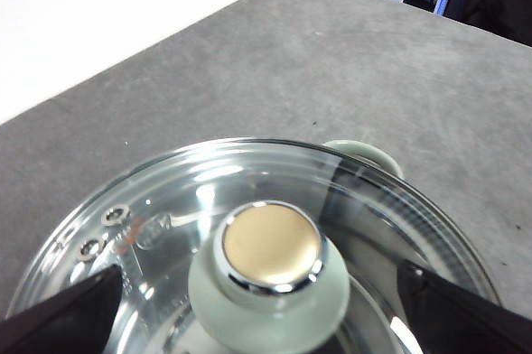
Determine whether the lid at (154,223) is positioned to the right of the gripper in the frame. True or false? Answer: false
what's the forward distance to the lid at (154,223) from the fingertips along the tool axis
[centimetres] Leave out the unit. Answer: 11.5
